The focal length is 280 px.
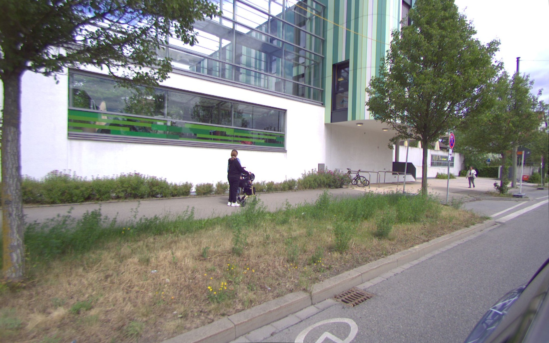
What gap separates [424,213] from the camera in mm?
8075

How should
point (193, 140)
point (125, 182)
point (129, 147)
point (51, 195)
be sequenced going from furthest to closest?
point (193, 140) > point (129, 147) > point (125, 182) > point (51, 195)

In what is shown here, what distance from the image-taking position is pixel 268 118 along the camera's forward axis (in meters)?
15.6

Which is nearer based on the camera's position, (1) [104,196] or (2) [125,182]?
(1) [104,196]

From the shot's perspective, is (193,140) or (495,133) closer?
(193,140)

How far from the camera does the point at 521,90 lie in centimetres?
1600

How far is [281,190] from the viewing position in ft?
41.1

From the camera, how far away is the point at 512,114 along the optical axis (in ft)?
53.1

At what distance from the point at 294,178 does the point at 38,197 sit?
35.0 feet

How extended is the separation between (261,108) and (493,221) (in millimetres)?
10988

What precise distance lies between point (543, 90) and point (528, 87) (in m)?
0.91

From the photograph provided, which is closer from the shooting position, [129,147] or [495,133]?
[129,147]

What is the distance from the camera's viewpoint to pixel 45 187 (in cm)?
746

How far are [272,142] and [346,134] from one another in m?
5.25

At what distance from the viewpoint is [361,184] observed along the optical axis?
17.5 meters

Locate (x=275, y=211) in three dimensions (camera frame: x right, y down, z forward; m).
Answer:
(0.13, 1.15, 7.82)

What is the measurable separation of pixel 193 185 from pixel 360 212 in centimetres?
589

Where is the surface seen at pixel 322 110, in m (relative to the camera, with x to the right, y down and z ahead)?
(3.00, -3.23, 16.44)

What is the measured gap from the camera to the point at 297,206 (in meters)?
7.87

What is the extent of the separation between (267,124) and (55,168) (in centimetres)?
984

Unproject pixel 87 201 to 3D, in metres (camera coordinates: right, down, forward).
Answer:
(-5.11, 0.91, 7.92)

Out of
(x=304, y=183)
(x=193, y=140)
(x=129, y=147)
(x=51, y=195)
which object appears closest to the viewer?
(x=51, y=195)

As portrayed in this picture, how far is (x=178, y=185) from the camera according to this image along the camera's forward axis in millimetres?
9657
